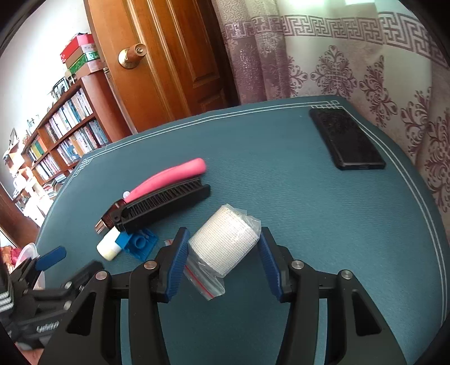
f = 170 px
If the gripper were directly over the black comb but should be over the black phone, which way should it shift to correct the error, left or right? Right
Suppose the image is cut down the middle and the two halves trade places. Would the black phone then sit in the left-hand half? Yes
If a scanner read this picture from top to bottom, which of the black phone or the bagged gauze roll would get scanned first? The black phone
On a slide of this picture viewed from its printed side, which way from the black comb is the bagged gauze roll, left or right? Right
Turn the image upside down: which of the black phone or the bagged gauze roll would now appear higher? The bagged gauze roll
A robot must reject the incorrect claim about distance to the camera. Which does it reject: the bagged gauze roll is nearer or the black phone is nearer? The black phone is nearer
